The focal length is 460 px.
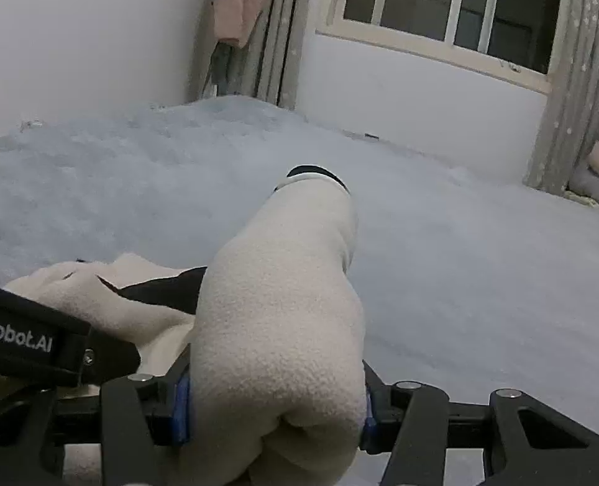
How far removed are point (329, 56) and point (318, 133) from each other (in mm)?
1348

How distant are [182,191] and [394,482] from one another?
599 millimetres

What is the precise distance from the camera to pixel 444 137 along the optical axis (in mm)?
2480

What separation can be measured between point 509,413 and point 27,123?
68.33 inches

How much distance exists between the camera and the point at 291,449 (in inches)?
4.18

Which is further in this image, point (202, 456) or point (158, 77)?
point (158, 77)

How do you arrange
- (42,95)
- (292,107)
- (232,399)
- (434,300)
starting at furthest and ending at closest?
(292,107), (42,95), (434,300), (232,399)

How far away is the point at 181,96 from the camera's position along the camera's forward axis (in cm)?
246.9

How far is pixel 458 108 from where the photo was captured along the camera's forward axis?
241.5cm

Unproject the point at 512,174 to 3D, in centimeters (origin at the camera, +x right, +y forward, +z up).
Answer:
(123.5, 244.6, 40.1)

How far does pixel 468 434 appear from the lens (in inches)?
3.50

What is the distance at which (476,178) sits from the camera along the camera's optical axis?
128.2 cm

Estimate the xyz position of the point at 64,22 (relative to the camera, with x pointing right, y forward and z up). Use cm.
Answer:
(-85.8, 140.7, 83.2)

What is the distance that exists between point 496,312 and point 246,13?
7.112ft

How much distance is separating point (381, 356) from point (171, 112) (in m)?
1.008

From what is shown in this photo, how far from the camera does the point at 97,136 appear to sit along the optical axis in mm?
794

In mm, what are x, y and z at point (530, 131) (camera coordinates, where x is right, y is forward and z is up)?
(1324, 2343, 639)

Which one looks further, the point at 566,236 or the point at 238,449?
the point at 566,236

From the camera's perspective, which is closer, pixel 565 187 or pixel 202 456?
pixel 202 456

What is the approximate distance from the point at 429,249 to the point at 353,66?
83.58 inches

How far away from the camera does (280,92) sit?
8.258 ft

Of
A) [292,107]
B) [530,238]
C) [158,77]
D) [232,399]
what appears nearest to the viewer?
[232,399]

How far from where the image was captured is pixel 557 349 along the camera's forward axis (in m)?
0.425
